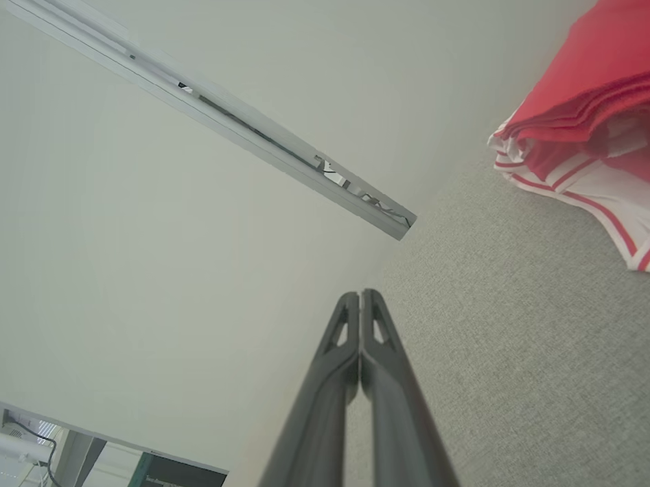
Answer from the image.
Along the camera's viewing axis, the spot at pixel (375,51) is 64 centimeters out.
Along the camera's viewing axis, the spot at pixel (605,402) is 13 centimeters out.
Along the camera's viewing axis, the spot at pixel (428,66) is 64 centimeters out.
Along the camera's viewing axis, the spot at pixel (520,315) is 20 centimeters out.
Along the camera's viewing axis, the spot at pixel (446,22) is 61 centimeters out.
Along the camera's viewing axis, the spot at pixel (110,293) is 82 centimeters out.
